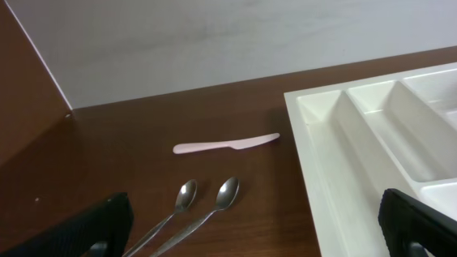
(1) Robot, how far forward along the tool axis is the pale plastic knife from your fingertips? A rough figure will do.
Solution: That'd be 11 in.
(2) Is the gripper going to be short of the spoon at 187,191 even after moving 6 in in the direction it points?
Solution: yep
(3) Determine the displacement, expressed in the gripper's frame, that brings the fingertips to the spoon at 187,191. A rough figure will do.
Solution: Shift 3 in left, 7 in down and 7 in forward.
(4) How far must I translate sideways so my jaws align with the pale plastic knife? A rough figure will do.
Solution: Just about 1 in left.
